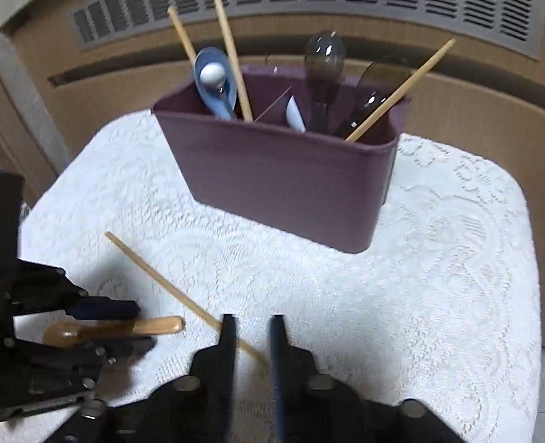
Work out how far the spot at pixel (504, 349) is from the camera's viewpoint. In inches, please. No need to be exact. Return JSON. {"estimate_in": 6}
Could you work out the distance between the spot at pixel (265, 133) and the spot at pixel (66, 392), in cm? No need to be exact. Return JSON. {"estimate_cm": 19}
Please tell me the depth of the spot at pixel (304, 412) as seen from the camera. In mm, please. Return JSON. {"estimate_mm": 69}
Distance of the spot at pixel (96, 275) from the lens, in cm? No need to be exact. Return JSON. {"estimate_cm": 25}
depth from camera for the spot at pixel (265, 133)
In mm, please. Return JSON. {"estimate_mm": 183}
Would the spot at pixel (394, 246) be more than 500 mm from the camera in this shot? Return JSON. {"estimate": false}
